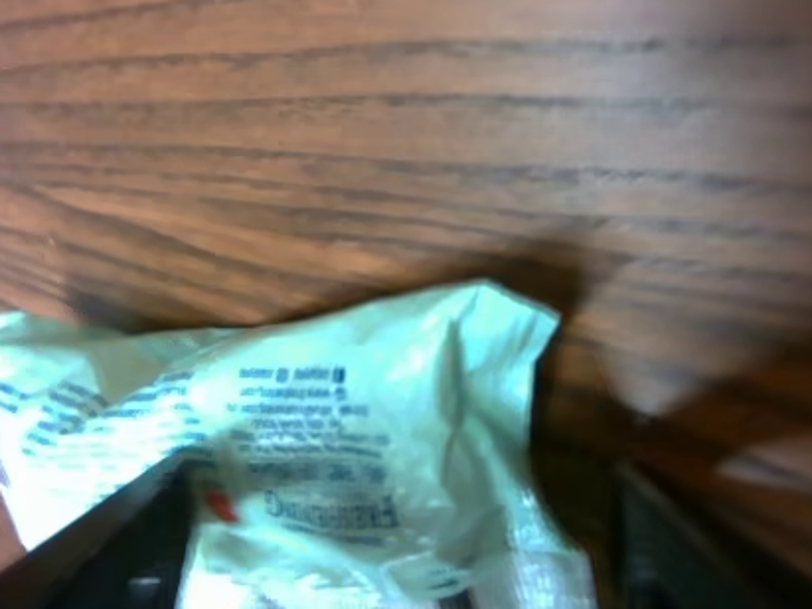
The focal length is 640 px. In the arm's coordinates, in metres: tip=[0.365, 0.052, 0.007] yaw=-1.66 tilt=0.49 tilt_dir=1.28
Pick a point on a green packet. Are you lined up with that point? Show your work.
Green packet: at (346, 416)
Spot straight below the gripper: (398, 491)
Gap right in the picture ~ -0.008 m
Gap up in the picture ~ 0.011 m
Picture right, in the arm's axes = (cos(yaw), sin(yaw)) = (cos(-1.66), sin(-1.66)) = (-0.089, -0.996)
Picture up, in the arm's axes = (-sin(yaw), cos(yaw)) = (0.996, -0.089)
Move = gap right * picture right + gap up * picture up = -0.008 * (-0.089, -0.996) + 0.011 * (0.996, -0.089) = (0.012, 0.007) m
Target = tip + move = (0.365, 0.052) + (0.012, 0.007) = (0.377, 0.059) m
Distance to move = sqrt(0.012**2 + 0.007**2) = 0.014 m
Lined up (within 0.02 m)? 0.014 < 0.02, so yes
